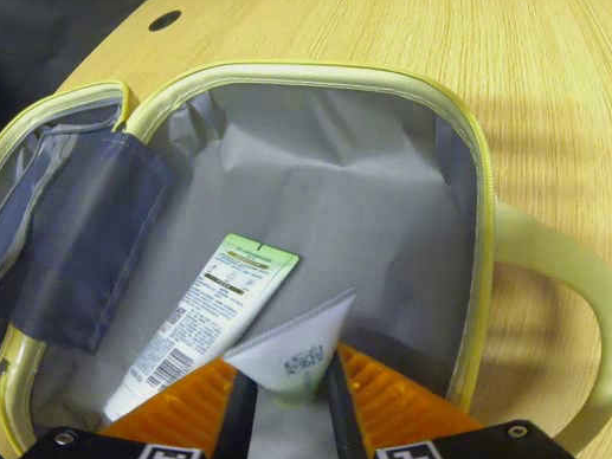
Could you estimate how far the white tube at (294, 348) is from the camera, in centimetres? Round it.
That's 12 cm.
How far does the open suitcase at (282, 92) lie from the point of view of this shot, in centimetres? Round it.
21 cm.
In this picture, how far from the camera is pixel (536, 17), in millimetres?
The depth is 254 mm.
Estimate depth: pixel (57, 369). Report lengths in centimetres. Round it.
The camera is 19 cm from pixel (57, 369).
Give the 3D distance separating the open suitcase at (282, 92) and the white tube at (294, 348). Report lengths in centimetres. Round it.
About 16 cm apart.
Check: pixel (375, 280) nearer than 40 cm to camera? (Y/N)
Y
